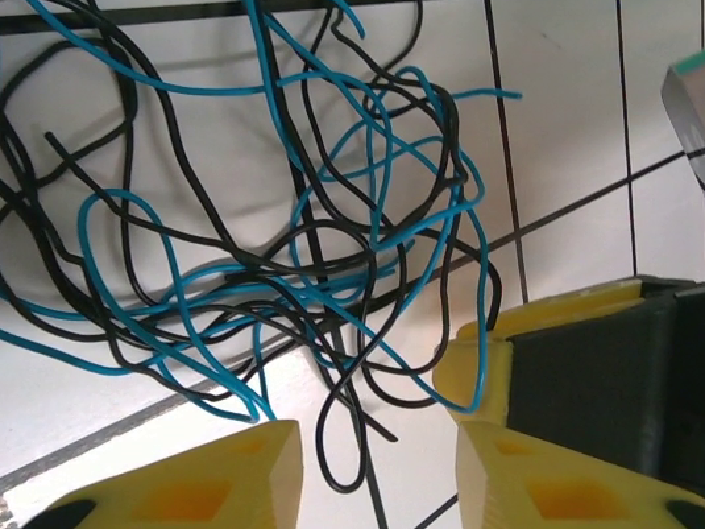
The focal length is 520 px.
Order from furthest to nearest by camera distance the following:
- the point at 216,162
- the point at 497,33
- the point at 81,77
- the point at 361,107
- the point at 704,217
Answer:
the point at 704,217
the point at 497,33
the point at 361,107
the point at 216,162
the point at 81,77

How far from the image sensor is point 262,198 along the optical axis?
156mm

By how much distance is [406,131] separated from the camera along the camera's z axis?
0.184 meters

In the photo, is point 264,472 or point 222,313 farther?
point 222,313

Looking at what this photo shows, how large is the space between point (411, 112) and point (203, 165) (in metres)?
0.079

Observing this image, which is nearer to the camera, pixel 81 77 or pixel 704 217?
pixel 81 77

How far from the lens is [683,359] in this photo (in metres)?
0.115

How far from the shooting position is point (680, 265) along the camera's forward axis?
32.8cm

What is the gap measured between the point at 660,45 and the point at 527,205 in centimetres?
14.4

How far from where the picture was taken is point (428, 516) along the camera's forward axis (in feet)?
0.706

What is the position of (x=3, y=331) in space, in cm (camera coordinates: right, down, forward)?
(-8.0, 1.5, 12.2)

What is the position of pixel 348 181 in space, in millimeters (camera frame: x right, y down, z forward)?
(-1, -27, 168)

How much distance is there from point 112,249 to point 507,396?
0.106 metres

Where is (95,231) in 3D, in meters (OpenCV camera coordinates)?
(-0.064, -0.008, 0.131)

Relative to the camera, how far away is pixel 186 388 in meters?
0.149

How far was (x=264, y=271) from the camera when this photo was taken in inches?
6.14

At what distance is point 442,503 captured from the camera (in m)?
0.219

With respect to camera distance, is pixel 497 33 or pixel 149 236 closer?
pixel 149 236

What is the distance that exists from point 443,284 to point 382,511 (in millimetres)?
90

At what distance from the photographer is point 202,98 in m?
0.142

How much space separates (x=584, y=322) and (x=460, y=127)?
0.340 feet

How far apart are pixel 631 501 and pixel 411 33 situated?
16.1 centimetres

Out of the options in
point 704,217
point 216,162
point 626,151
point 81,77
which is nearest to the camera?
point 81,77
